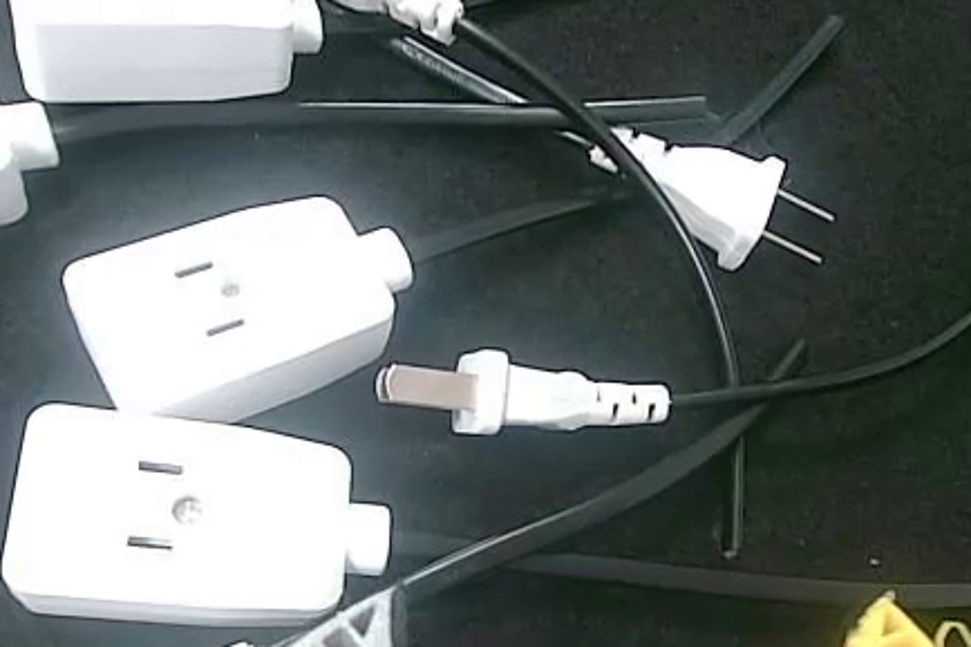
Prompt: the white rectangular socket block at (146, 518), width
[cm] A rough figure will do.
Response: 3cm.

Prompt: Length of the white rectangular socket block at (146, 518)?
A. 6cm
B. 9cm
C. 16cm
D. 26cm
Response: A.

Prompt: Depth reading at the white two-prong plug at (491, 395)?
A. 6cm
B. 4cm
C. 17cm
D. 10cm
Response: C.

